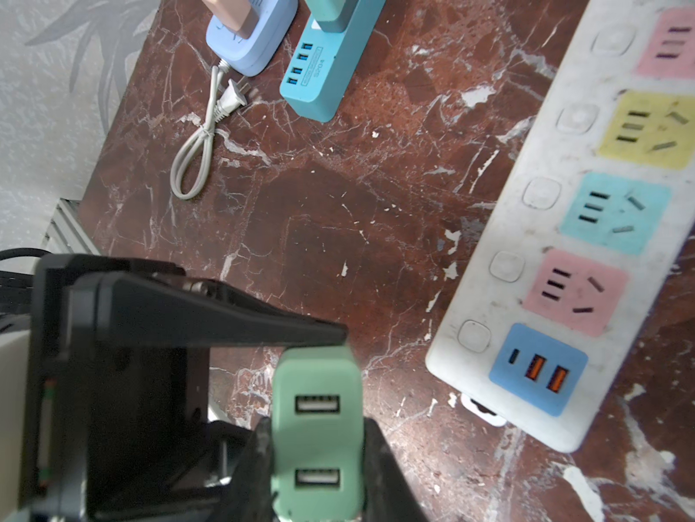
Is it more than 8 inches from the camera to the spot at (178, 463)? No
what depth is the spot at (601, 55) at 7.1 inches
Which of the two, the spot at (254, 212) or the spot at (592, 268), is further from the camera? The spot at (254, 212)
For this image, determine the depth of the spot at (562, 296). 6.7 inches
If I'm looking through this camera, how far away is the spot at (77, 386)? 3.1 inches
How far apart, point to point, are the spot at (562, 296) and the spot at (178, 463)? 7.8 inches
How far off is the spot at (199, 73) from whoever took this picture? 15.1 inches
